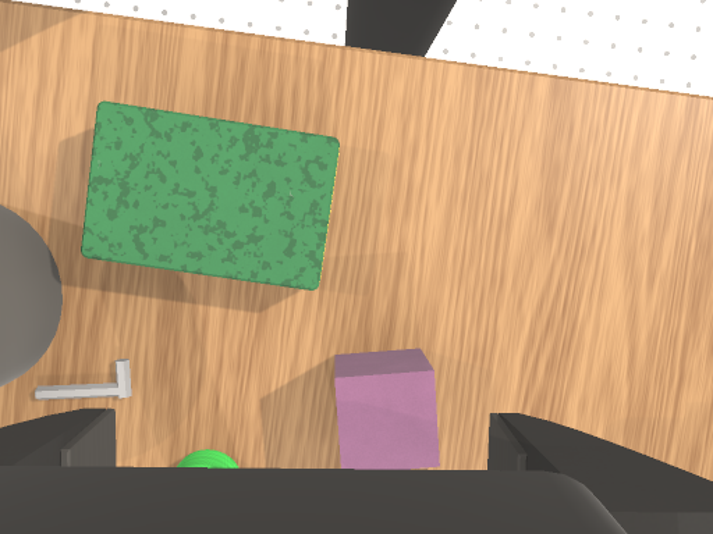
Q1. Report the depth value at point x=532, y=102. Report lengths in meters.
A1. The depth is 0.28 m.

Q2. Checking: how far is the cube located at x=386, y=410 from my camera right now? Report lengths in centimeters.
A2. I'd say 25 cm.

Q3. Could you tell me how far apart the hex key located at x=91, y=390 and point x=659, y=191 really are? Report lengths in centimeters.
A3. Around 28 cm, point to point.

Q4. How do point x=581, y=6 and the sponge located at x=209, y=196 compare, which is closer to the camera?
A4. I'd say the sponge located at x=209, y=196.

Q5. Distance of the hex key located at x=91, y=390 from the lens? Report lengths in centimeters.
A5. Around 28 cm.

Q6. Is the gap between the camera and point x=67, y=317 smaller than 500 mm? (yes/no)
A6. yes

